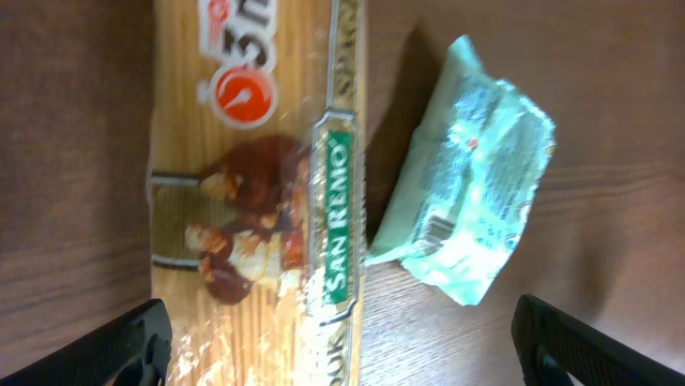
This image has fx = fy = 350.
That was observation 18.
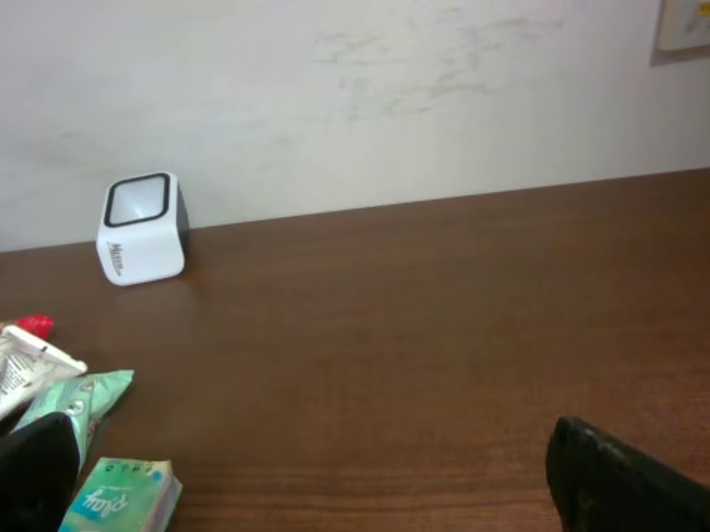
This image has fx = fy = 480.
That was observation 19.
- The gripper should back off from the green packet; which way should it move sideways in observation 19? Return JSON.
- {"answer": "right"}
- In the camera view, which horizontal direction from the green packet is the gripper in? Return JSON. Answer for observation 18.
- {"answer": "left"}
